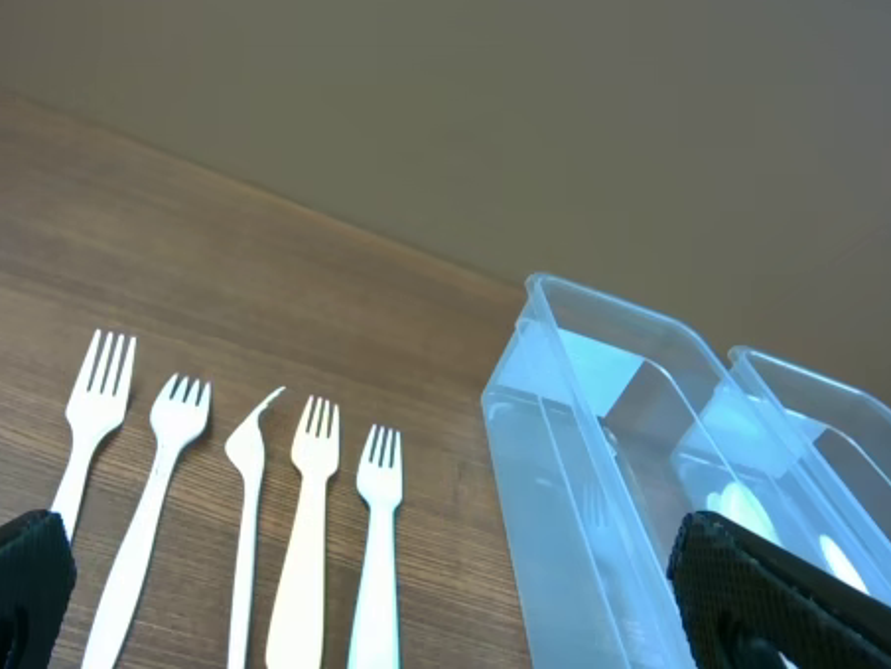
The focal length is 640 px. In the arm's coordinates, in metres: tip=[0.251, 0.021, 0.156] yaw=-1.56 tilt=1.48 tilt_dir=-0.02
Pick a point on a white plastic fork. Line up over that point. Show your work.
White plastic fork: at (103, 385)
Going straight down, the gripper lands: below the picture
Gap right in the picture ≈ -0.089 m
Gap up in the picture ≈ 0.201 m
Picture right, in the arm's axes = (cos(yaw), sin(yaw)) = (cos(-1.56), sin(-1.56)) = (0.011, -1.000)
Picture up, in the arm's axes = (-sin(yaw), cos(yaw)) = (1.000, 0.011)
Move = gap right · picture right + gap up · picture up = -0.089 · (0.011, -1.000) + 0.201 · (1.000, 0.011) = (0.200, 0.091) m
Target = tip + move = (0.251, 0.021) + (0.200, 0.091) = (0.451, 0.112) m
Length of the move = √(0.200² + 0.091²) = 0.220 m
Lined up to begin with (within 0.02 m)? 0.220 ≥ 0.02, so no
